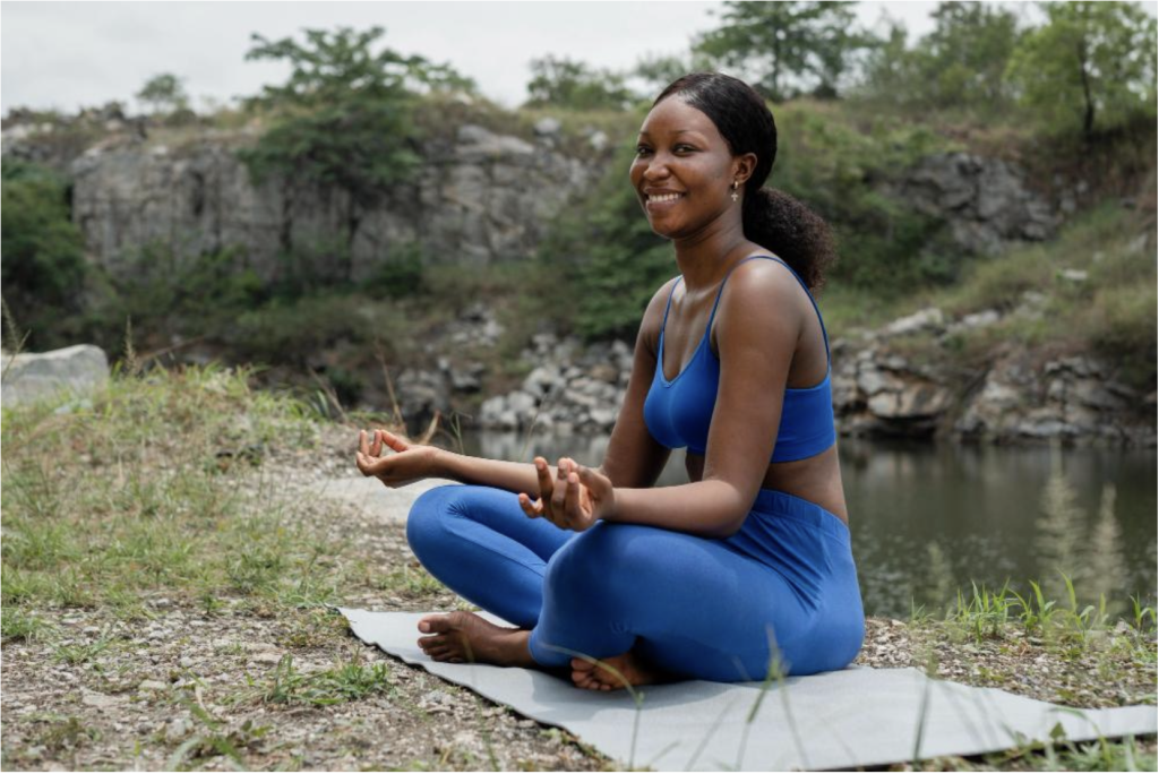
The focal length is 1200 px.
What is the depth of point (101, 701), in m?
2.434
